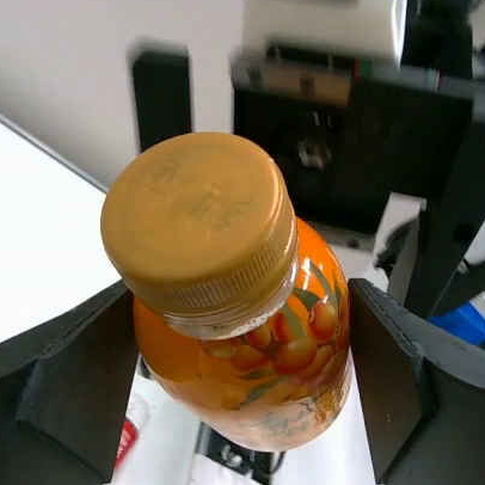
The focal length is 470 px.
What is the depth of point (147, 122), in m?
0.171
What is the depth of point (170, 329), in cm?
11.5
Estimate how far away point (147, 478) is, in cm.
54.7
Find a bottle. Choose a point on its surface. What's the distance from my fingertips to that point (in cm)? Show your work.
Where the fingertips would meet: pixel (253, 288), depth ≈ 14.9 cm
Bottle: pixel (235, 283), depth ≈ 8.7 cm
Ahead = object depth - fingertip depth = 8.7 - 14.9 = -6.2 cm
Right of the fingertips ≈ -0.1 cm
Down from the fingertips ≈ -0.8 cm
Distance = √(ahead² + right² + down²) = √((-6.2)² + (-0.1)² + (-0.8)²) = 6.3 cm
